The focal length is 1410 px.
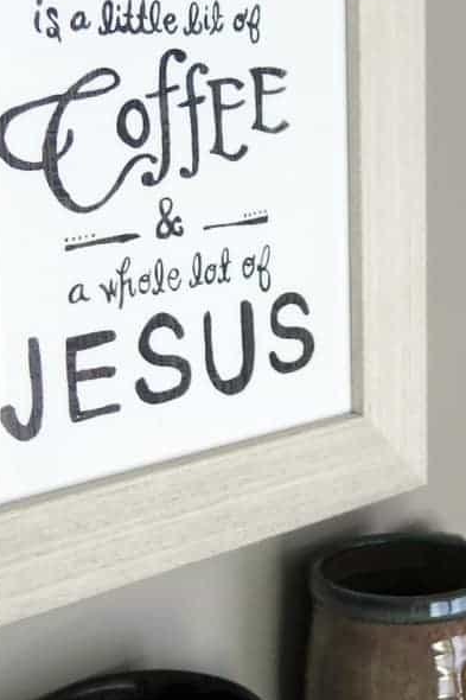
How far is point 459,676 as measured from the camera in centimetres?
61

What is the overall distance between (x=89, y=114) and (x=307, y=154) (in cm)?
12

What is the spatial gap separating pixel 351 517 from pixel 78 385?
0.71 ft

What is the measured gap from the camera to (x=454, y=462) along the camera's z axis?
2.47ft

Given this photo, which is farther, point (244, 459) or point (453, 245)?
point (453, 245)

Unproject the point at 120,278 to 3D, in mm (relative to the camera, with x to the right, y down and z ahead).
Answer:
(-44, -28, 555)

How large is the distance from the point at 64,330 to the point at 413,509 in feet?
0.87

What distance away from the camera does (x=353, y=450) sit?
2.10 ft

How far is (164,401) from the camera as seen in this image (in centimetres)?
57

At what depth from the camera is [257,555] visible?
0.67m

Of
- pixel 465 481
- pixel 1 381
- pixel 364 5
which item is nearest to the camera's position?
pixel 1 381

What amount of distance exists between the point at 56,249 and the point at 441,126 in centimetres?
26

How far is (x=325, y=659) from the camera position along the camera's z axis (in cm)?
64

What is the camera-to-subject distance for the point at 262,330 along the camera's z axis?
608mm

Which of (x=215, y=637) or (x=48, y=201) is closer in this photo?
(x=48, y=201)

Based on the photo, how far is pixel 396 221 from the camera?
648mm

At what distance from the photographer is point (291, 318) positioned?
0.62 m

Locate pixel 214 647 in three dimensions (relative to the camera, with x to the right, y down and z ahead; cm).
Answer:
(-1, 14, 65)

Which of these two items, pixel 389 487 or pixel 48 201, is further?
pixel 389 487

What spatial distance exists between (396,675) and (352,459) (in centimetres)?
10

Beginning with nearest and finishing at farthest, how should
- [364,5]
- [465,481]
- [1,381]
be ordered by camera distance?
[1,381], [364,5], [465,481]

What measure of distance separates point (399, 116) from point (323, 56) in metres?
0.05

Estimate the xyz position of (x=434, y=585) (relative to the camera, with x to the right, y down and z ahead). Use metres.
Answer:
(0.10, 0.12, 0.69)
